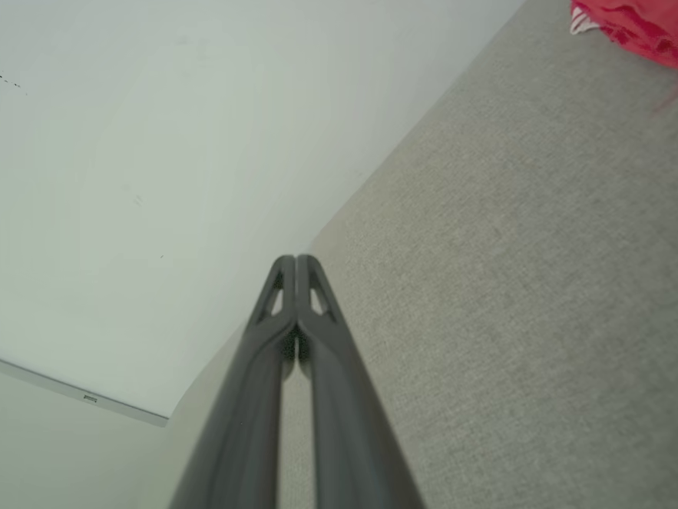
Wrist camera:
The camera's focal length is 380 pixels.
<question>how far away is the surface at column 550, row 500 from the surface at column 440, row 465
(Unit: centimeters) Leave out the unit.</question>
<answer>5.2</answer>
<question>how far away is the surface at column 557, row 65 from the surface at column 446, row 142
(Unit: centimeters) Leave out the unit.</question>
<answer>9.4</answer>
<question>how far away is the surface at column 381, row 327 from the surface at column 35, row 304
(Unit: centimeters) Leave out the unit.</question>
<answer>93.8</answer>
<question>Estimate how far from the lens the surface at column 440, row 465 is. (Unit: centimeters) Leave out the unit.</question>
<answer>19.6</answer>
<question>Which is nearest the camera out of the surface at column 381, row 327 and the surface at column 35, row 304?</question>
<answer>surface at column 381, row 327</answer>
<question>How far away from the viewer does the surface at column 120, row 414 sit? (Unit: centimeters) Leave out the unit.</question>
<answer>106.2</answer>
<question>Identify the one closer to the camera: the surface at column 446, row 142 or the surface at column 557, row 65.</question>
<answer>surface at column 557, row 65</answer>
<question>Give me the depth of the surface at column 550, row 500. (Unit: centimeters) Leave out the unit.</question>
<answer>15.6</answer>
